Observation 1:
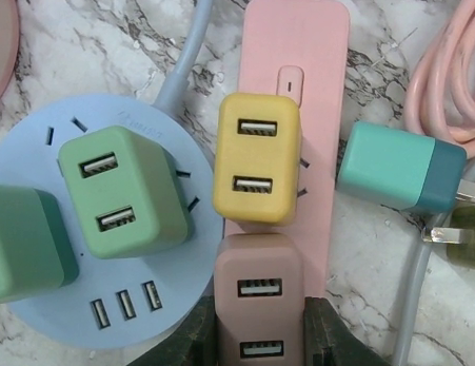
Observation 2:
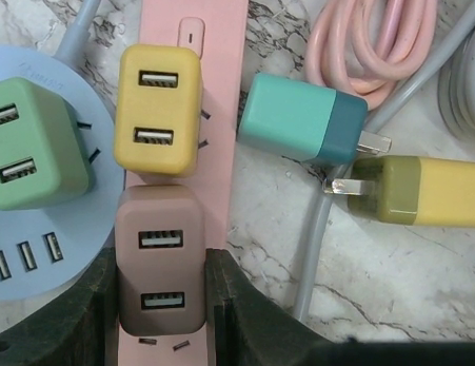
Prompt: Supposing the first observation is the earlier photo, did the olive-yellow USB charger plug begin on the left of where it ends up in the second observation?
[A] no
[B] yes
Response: A

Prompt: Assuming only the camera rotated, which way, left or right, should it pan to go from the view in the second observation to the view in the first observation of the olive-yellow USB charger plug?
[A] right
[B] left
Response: B

